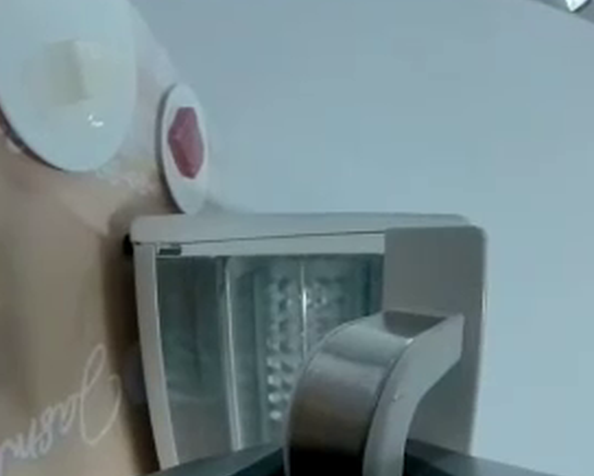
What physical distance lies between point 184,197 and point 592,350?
909 mm

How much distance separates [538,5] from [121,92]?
37.36 inches

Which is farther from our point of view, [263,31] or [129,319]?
[263,31]

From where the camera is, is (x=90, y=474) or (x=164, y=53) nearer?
(x=90, y=474)

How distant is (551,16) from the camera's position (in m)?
0.622

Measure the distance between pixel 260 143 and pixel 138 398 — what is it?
464mm

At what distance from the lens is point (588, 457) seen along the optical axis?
1.867ft

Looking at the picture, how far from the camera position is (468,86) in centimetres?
60.6

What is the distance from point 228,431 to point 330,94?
56.7 centimetres

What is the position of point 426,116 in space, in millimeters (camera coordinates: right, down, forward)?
(246, -240, 601)

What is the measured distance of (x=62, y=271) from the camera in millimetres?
177

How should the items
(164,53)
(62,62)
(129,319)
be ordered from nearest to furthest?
(62,62)
(129,319)
(164,53)

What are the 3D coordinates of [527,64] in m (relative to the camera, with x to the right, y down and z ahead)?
(0.504, -0.410, 0.612)

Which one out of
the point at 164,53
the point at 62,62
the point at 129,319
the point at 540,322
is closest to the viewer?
the point at 62,62

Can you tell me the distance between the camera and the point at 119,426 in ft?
0.695

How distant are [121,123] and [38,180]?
0.090 metres

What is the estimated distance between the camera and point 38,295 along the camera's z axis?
155mm

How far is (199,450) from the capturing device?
24.4 centimetres

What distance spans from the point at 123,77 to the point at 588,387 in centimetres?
102.7

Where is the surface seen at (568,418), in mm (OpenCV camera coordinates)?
(659, 428, 575)

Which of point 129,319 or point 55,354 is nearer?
point 55,354

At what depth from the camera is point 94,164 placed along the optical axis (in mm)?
201

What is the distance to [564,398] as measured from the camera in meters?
0.577
